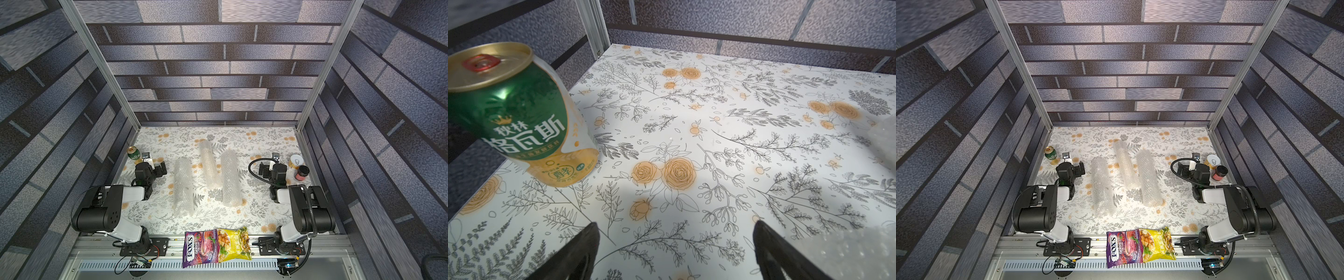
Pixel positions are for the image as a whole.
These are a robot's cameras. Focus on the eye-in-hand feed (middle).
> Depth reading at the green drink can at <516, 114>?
Approx. 9.7 centimetres.
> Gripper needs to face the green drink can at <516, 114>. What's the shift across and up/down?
Left: 9.8 centimetres; up: 5.7 centimetres.
